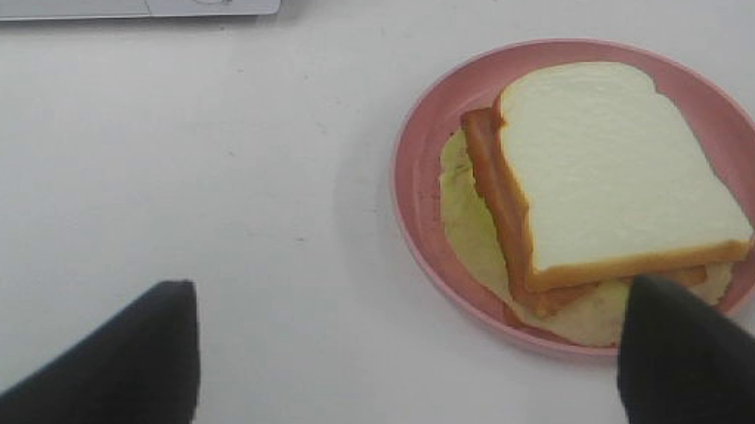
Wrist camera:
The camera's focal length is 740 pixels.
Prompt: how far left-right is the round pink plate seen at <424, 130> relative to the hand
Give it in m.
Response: 0.016 to the right

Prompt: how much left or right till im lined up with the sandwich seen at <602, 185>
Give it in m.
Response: 0.100 to the right

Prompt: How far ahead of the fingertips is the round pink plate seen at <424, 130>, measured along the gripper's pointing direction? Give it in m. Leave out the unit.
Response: 0.308

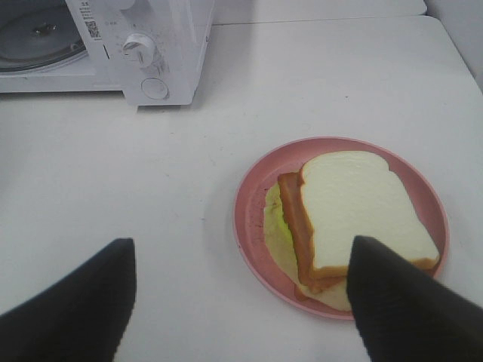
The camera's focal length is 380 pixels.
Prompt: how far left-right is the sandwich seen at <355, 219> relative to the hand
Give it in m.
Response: 0.108 to the right

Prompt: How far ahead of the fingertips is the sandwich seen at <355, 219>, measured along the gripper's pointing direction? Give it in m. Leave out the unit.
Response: 0.201

